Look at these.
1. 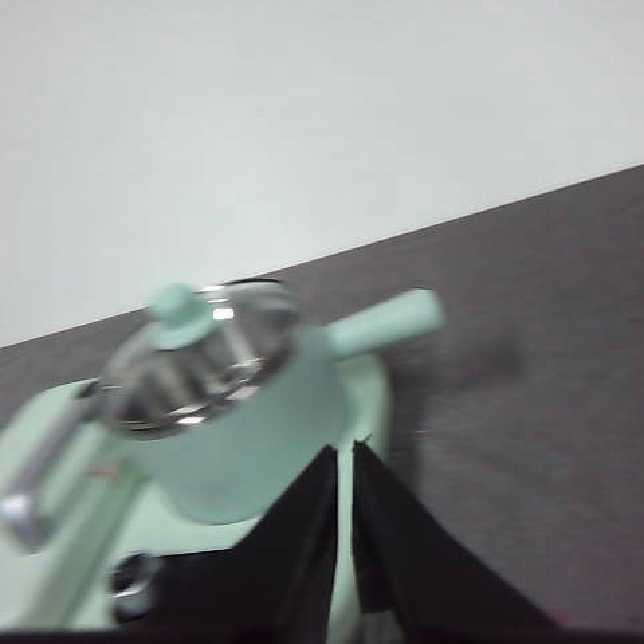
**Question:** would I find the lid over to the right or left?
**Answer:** left

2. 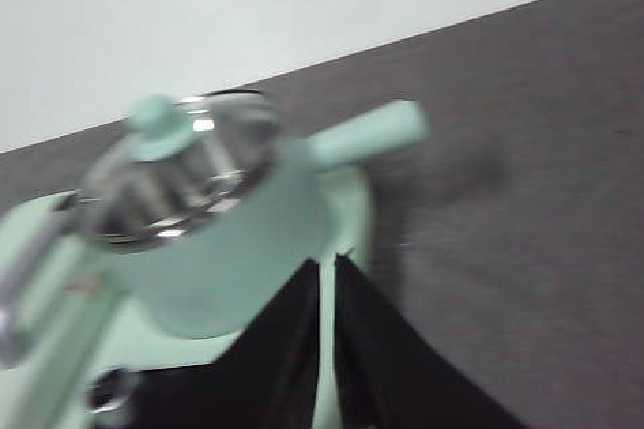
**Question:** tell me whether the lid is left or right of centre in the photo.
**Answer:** left

